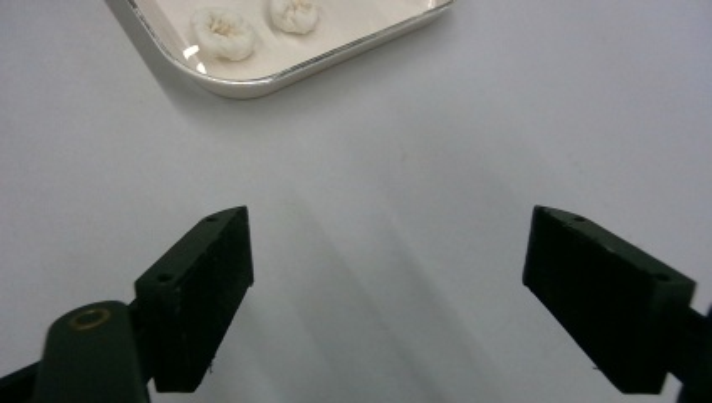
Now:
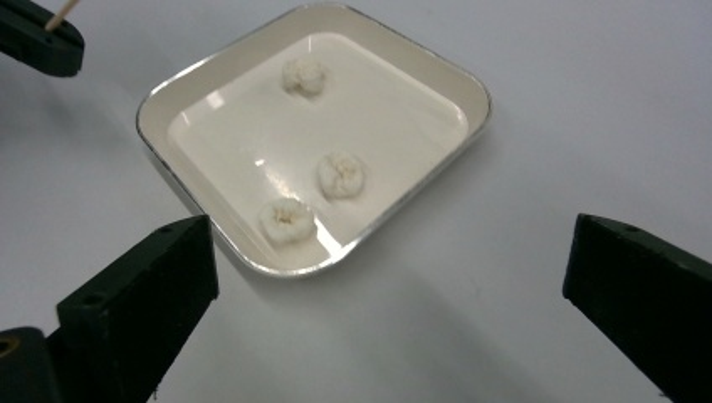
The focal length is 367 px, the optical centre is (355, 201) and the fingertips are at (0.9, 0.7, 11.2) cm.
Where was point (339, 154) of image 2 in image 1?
out of view
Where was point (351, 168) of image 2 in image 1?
[307, 4]
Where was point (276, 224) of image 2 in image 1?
[210, 32]
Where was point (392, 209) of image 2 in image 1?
[341, 49]
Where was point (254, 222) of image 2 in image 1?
[183, 28]
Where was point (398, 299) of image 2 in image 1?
[325, 144]
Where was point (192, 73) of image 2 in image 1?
out of view
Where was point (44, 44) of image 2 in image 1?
out of view
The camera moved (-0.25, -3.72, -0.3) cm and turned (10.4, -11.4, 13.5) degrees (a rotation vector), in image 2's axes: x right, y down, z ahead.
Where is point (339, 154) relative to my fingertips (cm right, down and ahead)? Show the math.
In image 1: out of view, so can't triangulate
Depth by eye ~ 18.1 cm
Right of the camera = (x - centre x) * depth / focal length = (339 - 355) * 18.1 / 367 = -0.8 cm
Down from the camera = (y - centre y) * depth / focal length = (154 - 201) * 18.1 / 367 = -2.3 cm
Offset = (right, down, depth) - fingertips = (-0.8, -2.3, 18.1) - (0.9, 0.7, 11.2) = (-1.7, -3.0, 6.9) cm
Would closing now pinch that exact spot? no
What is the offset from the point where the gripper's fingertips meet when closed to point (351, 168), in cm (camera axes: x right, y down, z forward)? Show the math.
In image 1: (307, 4)
Lens distortion: small
Corrected for the turn = (307, 4) rotated by (-10.4, 11.4, -13.5) degrees = (347, 92)
Shift in y = 92 - 168 = -76 px
Pixels from centre = 92 - 201 = -109 px
Depth = (focal length * move down - pixels from centre * move ahead) / shift = (367 * (-3.72) - (-109) * (-0.3)) / (-76) = (-1365.24 - 32.7) / (-76) = -1397.94 / (-76) = 18.4 cm
Right of the camera = (x - centre x) * depth / focal length = (351 - 355) * 18.4 / 367 = -0.2 cm
Down from the camera = (y - centre y) * depth / focal length = (168 - 201) * 18.4 / 367 = -1.7 cm
Offset = (right, down, depth) - fingertips = (-0.2, -1.7, 18.4) - (0.9, 0.7, 11.2) = (-1.1, -2.4, 7.2) cm
Would closing now pinch that exact spot? no
